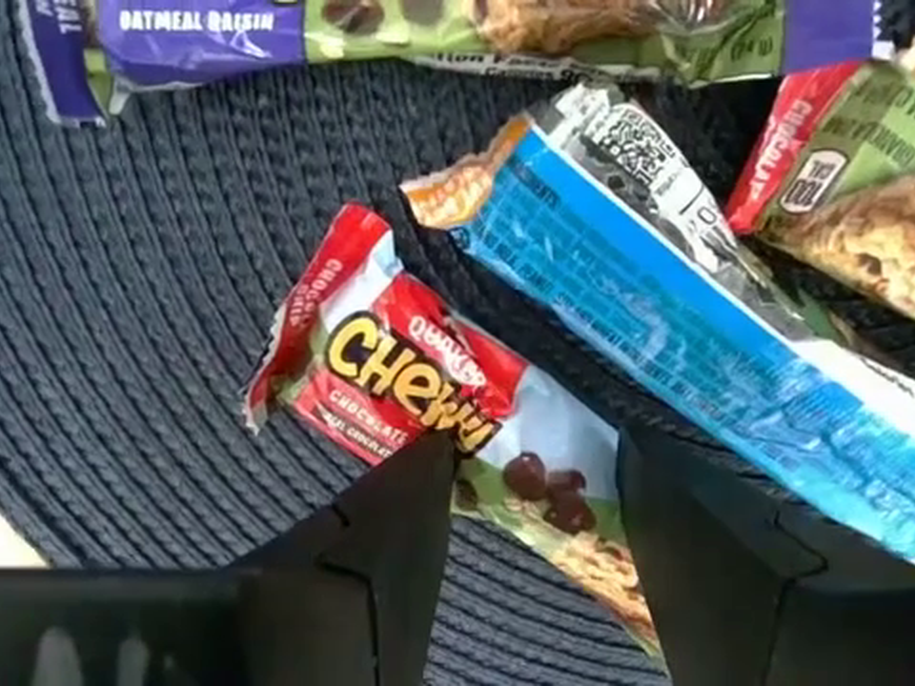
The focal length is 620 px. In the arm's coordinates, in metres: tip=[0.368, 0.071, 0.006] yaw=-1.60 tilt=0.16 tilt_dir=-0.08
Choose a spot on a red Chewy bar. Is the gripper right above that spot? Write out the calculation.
Red Chewy bar: pixel (410, 389)
Going straight down, the gripper lands at: (537, 457)
Gap right in the picture: about -0.021 m
Gap up in the picture: about 0.014 m
Picture right, in the arm's axes = (cos(yaw), sin(yaw)) = (cos(-1.60), sin(-1.60)) = (-0.029, -1.000)
Picture up, in the arm's axes = (-sin(yaw), cos(yaw)) = (1.000, -0.029)
Move = gap right * picture right + gap up * picture up = -0.021 * (-0.029, -1.000) + 0.014 * (1.000, -0.029) = (0.015, 0.021) m
Goal = tip + move = (0.368, 0.071) + (0.015, 0.021) = (0.383, 0.092) m
Distance to move = sqrt(0.015^2 + 0.021^2) = 0.026 m
Lined up (within 0.02 m)? 0.026 >= 0.02, so no
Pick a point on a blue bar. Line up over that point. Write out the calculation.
Blue bar: pixel (687, 326)
Going straight down, the gripper lands at: (537, 457)
Gap right in the picture: about 0.022 m
Gap up in the picture: about 0.026 m
Picture right, in the arm's axes = (cos(yaw), sin(yaw)) = (cos(-1.60), sin(-1.60)) = (-0.029, -1.000)
Picture up, in the arm's axes = (-sin(yaw), cos(yaw)) = (1.000, -0.029)
Move = gap right * picture right + gap up * picture up = 0.022 * (-0.029, -1.000) + 0.026 * (1.000, -0.029) = (0.025, -0.023) m
Goal = tip + move = (0.368, 0.071) + (0.025, -0.023) = (0.393, 0.048) m
Distance to move = sqrt(0.025^2 + (-0.023)^2) = 0.034 m
Lined up already (within 0.02 m)? 0.034 >= 0.02, so no
